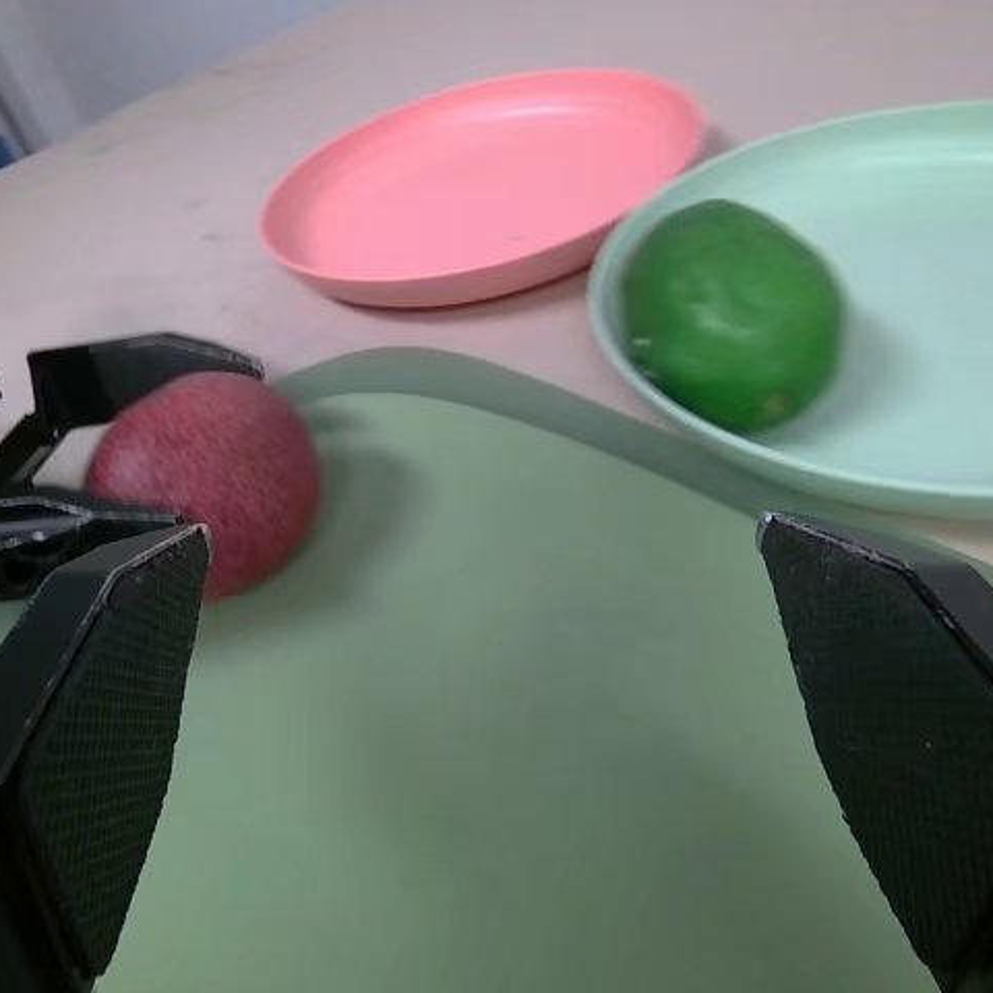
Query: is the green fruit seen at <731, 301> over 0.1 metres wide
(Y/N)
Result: N.
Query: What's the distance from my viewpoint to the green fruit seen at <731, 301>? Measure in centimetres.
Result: 20.9 centimetres.
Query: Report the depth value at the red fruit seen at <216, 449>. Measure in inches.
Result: About 7.9 inches.
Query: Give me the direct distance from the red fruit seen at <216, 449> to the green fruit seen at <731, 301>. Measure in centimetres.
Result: 13.6 centimetres or so.
